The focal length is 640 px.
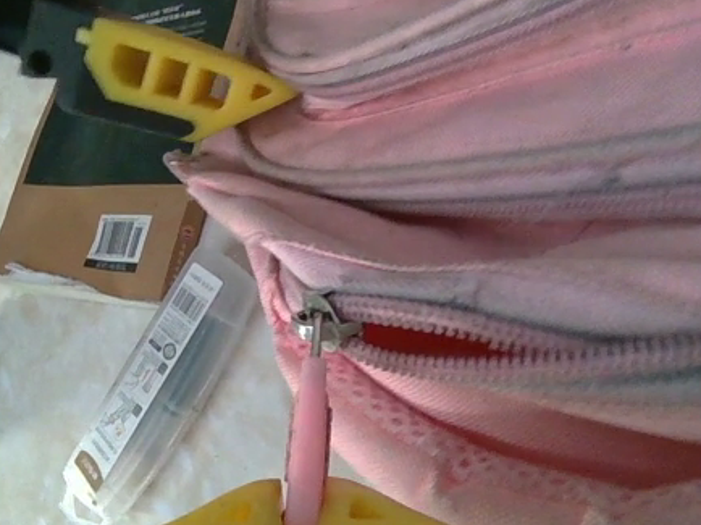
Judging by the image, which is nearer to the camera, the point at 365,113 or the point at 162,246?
the point at 365,113

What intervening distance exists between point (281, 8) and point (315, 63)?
28 mm

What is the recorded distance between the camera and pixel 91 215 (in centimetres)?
34.2

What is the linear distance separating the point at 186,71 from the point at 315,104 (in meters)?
0.038

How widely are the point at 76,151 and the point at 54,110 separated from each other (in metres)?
0.045

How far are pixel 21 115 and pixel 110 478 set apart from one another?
0.319 metres

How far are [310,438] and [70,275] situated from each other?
0.946ft

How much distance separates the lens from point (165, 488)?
0.273 metres

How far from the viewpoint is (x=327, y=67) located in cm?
16.8

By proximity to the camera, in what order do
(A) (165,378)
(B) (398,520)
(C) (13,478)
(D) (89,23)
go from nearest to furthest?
1. (B) (398,520)
2. (D) (89,23)
3. (A) (165,378)
4. (C) (13,478)

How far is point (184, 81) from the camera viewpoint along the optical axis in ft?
0.578

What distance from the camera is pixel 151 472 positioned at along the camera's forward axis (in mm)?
277

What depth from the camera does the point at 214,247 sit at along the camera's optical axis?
12.19 inches

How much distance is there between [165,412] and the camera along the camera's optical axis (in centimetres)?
27.5

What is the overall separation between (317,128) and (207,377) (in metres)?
0.143

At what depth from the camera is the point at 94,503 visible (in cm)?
27.2

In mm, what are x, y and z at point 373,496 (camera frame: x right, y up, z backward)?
(3, -31, -84)

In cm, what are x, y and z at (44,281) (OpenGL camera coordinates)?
(-16.9, -1.1, -33.6)

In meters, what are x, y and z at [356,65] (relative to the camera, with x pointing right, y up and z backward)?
(0.001, 0.050, -0.163)

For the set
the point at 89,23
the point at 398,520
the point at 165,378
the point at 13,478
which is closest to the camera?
the point at 398,520

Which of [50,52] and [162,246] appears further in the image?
[162,246]

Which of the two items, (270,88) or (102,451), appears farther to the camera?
(102,451)

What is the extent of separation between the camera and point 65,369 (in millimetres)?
336
